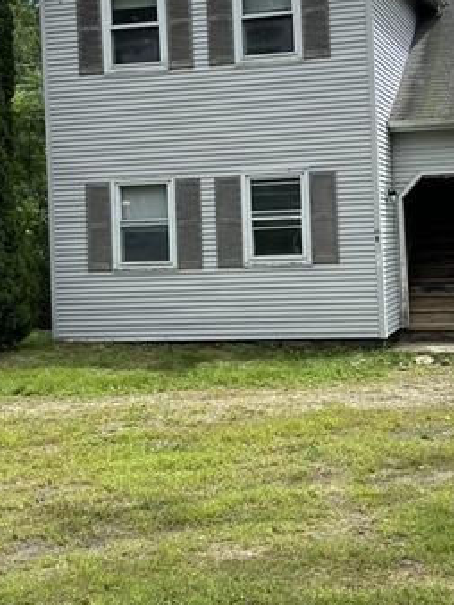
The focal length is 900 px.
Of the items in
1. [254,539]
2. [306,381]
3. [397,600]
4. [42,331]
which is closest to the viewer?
[397,600]

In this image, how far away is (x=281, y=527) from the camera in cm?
513

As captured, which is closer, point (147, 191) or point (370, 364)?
point (370, 364)

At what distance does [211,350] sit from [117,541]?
24.9 feet

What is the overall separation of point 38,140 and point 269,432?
12.2 meters

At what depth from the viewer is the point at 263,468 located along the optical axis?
6.48m

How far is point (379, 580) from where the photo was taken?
4.28 metres

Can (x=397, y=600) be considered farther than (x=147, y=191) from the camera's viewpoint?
No

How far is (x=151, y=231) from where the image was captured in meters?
13.2

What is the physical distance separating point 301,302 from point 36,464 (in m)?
6.13

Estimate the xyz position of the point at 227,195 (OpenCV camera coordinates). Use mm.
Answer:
(19, -1528, 12698)

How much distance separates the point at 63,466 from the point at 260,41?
7.56 metres

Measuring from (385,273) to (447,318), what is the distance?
154cm

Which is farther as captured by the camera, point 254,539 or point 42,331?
point 42,331

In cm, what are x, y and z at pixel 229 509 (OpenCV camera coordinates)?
(3, 122, 551)

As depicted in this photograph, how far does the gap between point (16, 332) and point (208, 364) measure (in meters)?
3.18

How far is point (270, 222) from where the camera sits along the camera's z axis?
12.7 meters

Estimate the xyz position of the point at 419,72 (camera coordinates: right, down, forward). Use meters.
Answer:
(3.00, -3.61, 13.63)

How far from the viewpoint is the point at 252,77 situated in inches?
491

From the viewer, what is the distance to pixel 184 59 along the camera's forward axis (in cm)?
1275

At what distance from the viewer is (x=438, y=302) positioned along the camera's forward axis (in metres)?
13.4

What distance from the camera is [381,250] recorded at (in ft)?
40.0

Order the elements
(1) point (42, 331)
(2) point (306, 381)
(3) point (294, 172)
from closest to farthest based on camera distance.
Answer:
(2) point (306, 381), (3) point (294, 172), (1) point (42, 331)
